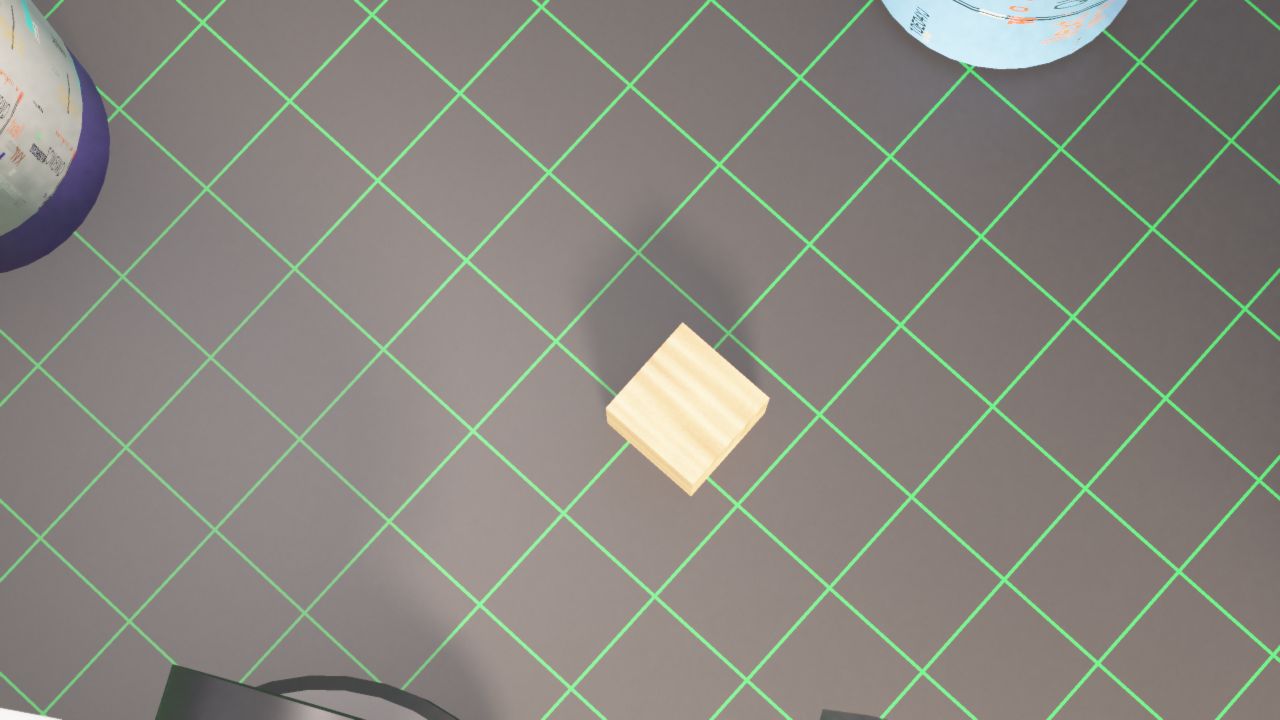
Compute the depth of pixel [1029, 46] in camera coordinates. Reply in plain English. Roughly 76.9 centimetres.
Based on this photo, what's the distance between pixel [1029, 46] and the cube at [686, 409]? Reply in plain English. Around 14.1 centimetres.
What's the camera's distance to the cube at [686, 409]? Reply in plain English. Roughly 75.2 centimetres from the viewpoint.
